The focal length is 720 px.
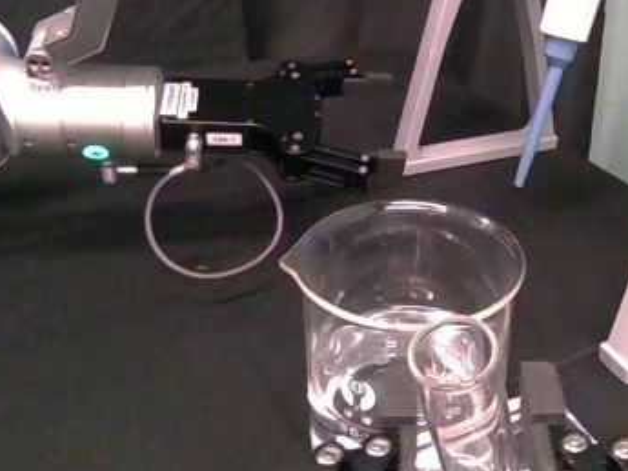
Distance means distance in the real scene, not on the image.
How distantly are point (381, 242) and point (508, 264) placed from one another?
64 millimetres

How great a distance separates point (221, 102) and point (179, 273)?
122mm

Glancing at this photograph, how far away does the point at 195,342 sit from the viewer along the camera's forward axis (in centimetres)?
43.7

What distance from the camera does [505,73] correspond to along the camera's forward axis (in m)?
0.961

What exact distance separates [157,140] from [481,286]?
0.735ft

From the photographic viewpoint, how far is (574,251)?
19.87 inches

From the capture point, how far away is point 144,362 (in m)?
0.426

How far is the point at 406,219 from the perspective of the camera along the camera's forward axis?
32.7cm

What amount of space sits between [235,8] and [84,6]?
1.620 feet

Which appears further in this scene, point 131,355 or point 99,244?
point 99,244

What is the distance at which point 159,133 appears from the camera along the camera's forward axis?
438 mm

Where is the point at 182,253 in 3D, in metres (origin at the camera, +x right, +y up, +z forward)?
(-0.089, -0.011, 0.516)

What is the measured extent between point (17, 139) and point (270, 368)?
0.634ft

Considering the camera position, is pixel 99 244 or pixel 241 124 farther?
pixel 99 244

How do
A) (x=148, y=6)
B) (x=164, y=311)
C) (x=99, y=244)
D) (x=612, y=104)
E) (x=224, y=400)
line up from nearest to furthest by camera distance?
(x=224, y=400) < (x=164, y=311) < (x=99, y=244) < (x=148, y=6) < (x=612, y=104)

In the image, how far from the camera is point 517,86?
3.188ft

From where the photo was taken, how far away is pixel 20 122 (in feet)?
1.377

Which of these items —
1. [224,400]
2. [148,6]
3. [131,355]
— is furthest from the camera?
[148,6]

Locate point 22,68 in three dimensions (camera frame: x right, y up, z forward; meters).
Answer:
(-0.162, 0.095, 0.418)

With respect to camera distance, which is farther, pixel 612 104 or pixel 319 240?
pixel 612 104

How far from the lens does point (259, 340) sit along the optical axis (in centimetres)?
43.6

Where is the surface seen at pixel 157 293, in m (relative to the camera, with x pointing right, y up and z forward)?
(-0.098, -0.036, 0.480)

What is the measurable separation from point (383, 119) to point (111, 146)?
0.351 m
